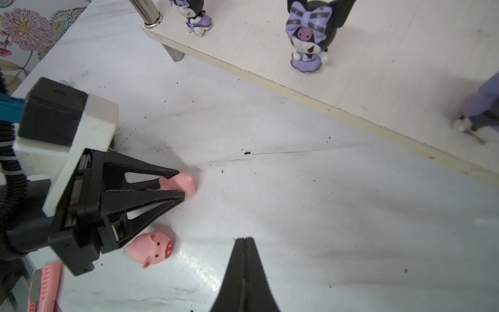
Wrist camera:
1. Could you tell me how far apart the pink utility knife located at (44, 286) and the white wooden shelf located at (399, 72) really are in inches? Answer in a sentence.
The vector from the pink utility knife located at (44, 286) to the white wooden shelf located at (399, 72) has a length of 18.0 in.
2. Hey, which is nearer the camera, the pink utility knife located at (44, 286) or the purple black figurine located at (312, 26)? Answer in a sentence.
Looking at the pink utility knife located at (44, 286) and the purple black figurine located at (312, 26), the camera sits closer to the purple black figurine.
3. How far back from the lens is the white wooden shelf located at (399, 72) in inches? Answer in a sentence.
In this image, the depth of the white wooden shelf located at (399, 72) is roughly 6.0 in.
